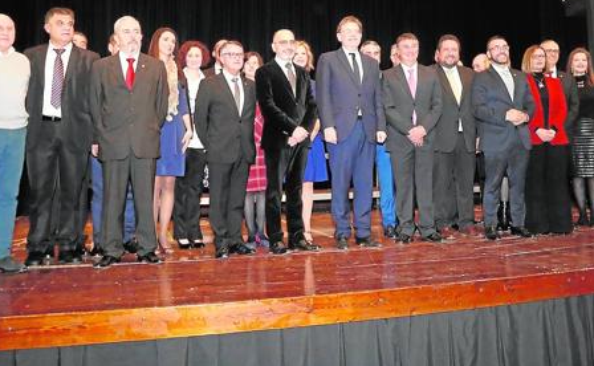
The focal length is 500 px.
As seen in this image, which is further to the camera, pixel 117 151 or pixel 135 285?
pixel 117 151

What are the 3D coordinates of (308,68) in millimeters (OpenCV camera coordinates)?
(95, -974, 4168)

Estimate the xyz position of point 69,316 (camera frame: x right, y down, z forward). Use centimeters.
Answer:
(-86, 50, 189)

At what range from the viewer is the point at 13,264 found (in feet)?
9.34

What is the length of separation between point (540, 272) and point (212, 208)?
1963 mm

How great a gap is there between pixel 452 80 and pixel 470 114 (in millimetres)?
338

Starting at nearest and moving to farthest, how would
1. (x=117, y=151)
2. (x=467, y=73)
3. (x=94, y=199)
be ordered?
(x=117, y=151) < (x=94, y=199) < (x=467, y=73)

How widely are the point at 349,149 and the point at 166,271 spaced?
1.45 metres

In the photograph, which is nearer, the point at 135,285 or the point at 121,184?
the point at 135,285

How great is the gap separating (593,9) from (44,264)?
639cm

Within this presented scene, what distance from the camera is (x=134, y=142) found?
2.94 m

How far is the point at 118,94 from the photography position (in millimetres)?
2952

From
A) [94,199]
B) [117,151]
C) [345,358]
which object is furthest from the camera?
[94,199]

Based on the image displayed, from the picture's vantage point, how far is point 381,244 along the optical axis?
3.57 metres

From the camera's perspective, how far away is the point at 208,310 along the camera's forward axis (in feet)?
6.56

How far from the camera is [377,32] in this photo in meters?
9.72

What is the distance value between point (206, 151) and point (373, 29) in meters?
7.25

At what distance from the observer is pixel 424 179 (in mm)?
3618

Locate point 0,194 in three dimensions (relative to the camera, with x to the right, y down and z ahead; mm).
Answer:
(-1690, 62, 2829)

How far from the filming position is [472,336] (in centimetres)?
242

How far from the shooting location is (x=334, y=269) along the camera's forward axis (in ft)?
8.72

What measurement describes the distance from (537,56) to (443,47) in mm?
731

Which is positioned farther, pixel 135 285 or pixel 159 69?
pixel 159 69
